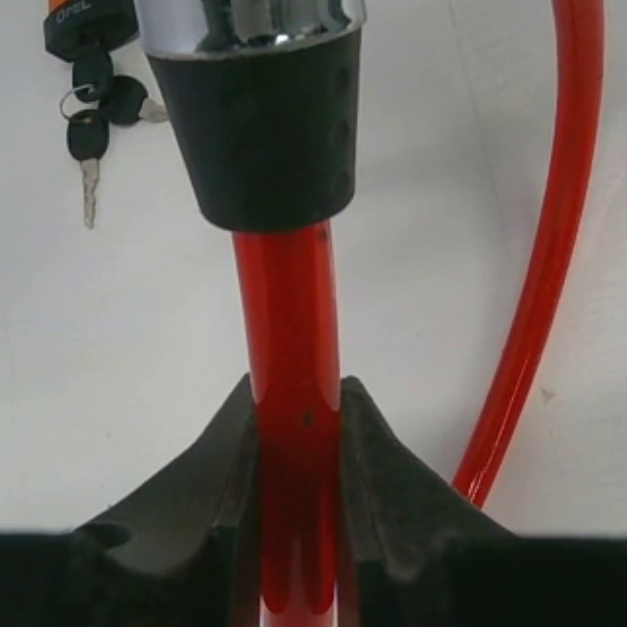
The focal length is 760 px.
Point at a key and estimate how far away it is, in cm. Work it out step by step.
Pixel: (86, 127)
Edge pixels: (87, 110), (87, 227)
Size in the image = 227 - 110 = 117 px
Real size ~ 5.4 cm
Distance from the camera = focal length * real size / size in the image = 760 * 5.4 / 117 = 35.1 cm
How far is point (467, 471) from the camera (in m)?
0.252
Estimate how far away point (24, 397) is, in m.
0.359
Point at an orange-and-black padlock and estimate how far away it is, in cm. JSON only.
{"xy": [90, 16], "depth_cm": 32.9}
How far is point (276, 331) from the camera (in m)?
0.096
